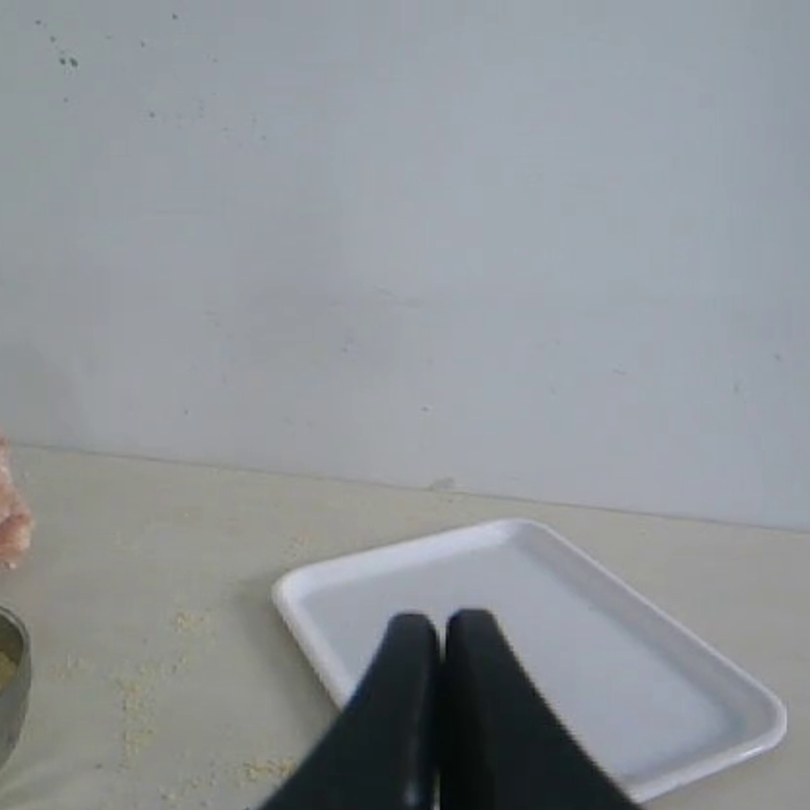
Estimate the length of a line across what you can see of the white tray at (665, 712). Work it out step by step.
Actual size ~ 29.4 cm
Opposite edges: (299, 568), (784, 726)
Apparent size = sqrt((784 - 299)**2 + (726 - 568)**2) = 510 px
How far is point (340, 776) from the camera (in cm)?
7.9
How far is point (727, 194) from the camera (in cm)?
58.9
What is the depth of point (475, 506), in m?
0.708
